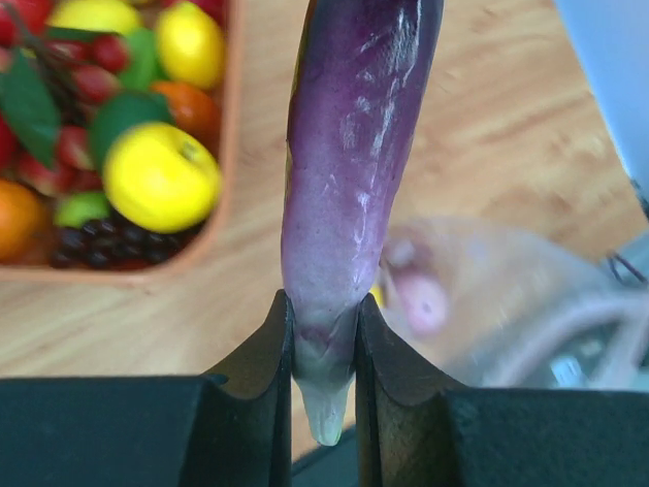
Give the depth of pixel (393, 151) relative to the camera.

Relative to the camera, pixel (393, 151) sits at a depth of 124 millimetres.

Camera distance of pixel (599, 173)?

Pixel (599, 173) is at a depth of 664 millimetres.

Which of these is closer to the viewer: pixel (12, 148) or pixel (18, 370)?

Comparing how far pixel (12, 148) and pixel (18, 370) are from the camera, the nearer is pixel (12, 148).

